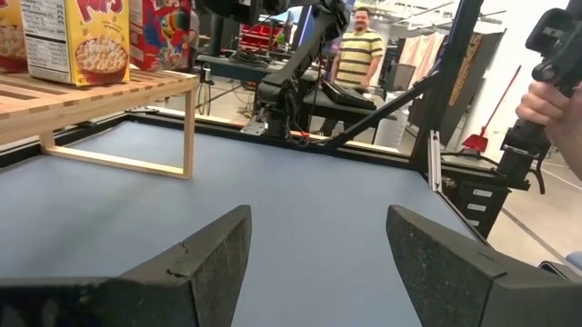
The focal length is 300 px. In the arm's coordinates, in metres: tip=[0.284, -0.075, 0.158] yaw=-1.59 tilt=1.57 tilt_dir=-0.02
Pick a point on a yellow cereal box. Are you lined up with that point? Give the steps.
Yellow cereal box: pixel (15, 53)
Where the gripper would land if lowered straight down: below the picture
Gap right in the picture: about -0.257 m
Gap up in the picture: about 0.173 m
Picture right, in the arm's axes = (cos(yaw), sin(yaw)) = (cos(-1.59), sin(-1.59)) = (-0.019, -1.000)
Picture up, in the arm's axes = (-sin(yaw), cos(yaw)) = (1.000, -0.019)
Move = gap right * picture right + gap up * picture up = -0.257 * (-0.019, -1.000) + 0.173 * (1.000, -0.019) = (0.178, 0.254) m
New position = tip + move = (0.284, -0.075) + (0.178, 0.254) = (0.462, 0.179) m
Distance to move = sqrt(0.178^2 + 0.254^2) = 0.310 m
Lined up (within 0.02 m)? 0.310 >= 0.02, so no
